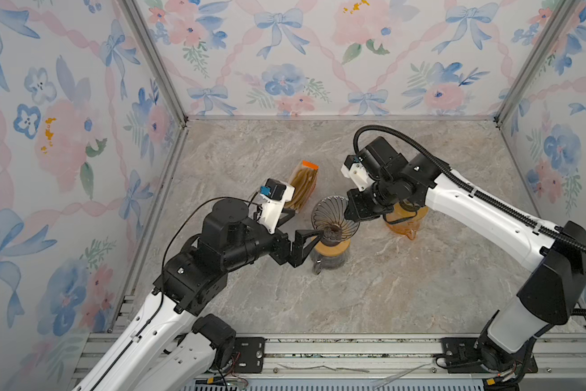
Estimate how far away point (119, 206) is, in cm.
90.0
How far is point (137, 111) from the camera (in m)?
1.002
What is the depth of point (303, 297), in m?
0.844
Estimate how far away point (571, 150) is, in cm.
93.4
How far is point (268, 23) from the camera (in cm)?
100.7
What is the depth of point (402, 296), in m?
0.847
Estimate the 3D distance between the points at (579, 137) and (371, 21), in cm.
66.5
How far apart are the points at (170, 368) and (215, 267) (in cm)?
20.8
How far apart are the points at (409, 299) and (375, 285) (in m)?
0.090
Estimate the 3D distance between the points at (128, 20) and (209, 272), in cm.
79.6
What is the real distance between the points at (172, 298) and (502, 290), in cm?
78.8
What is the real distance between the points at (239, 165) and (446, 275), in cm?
70.0
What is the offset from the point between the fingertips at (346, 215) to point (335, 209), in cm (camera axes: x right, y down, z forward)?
-2.6, -1.3, 0.5
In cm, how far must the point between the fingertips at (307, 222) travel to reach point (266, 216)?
11.4
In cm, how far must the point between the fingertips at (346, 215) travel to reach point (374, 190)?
14.9
